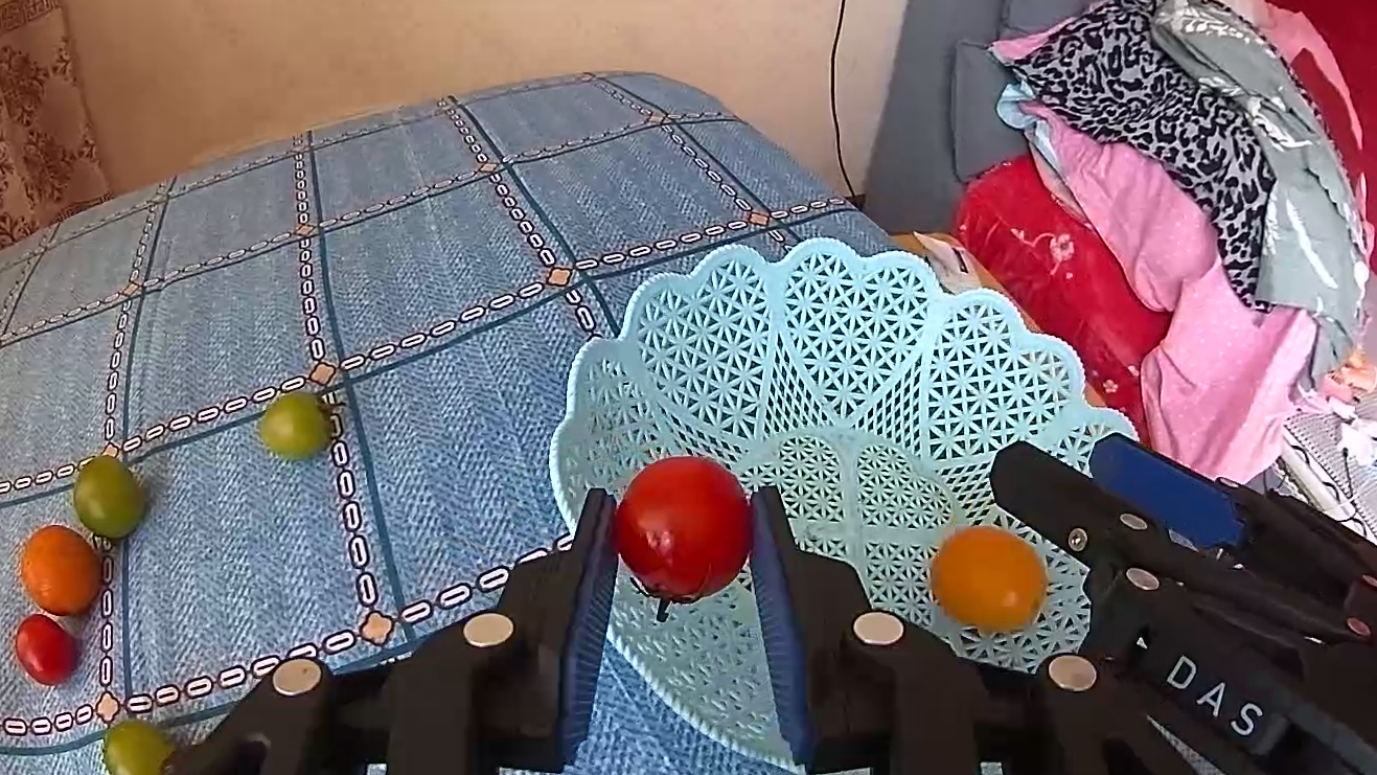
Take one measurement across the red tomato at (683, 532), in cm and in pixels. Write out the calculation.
True size ≈ 2.7 cm
Edge pixels: (683, 457), (683, 600)
Apparent size = 600 − 457 = 143 px
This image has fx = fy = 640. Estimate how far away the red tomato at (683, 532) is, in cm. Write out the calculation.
Distance = focal length × true size / apparent size = 640 × 2.7 / 143 = 12.1 cm
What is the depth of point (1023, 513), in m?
0.143
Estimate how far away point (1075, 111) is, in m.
1.116
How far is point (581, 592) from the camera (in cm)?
8.9
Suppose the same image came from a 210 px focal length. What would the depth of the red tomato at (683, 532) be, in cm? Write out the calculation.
Distance = focal length × true size / apparent size = 210 × 2.7 / 143 = 4.0 cm
